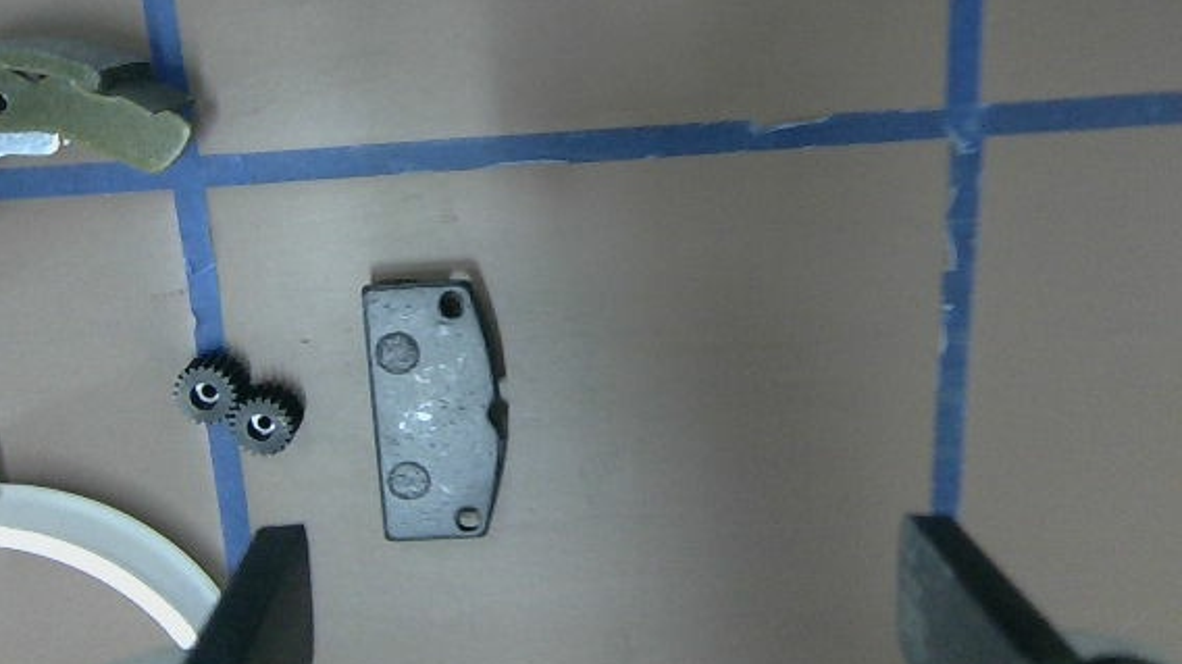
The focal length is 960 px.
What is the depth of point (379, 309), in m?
0.30
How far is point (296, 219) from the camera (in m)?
0.31
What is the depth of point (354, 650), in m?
0.34
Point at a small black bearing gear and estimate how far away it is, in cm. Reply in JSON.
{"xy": [263, 421], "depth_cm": 31.8}
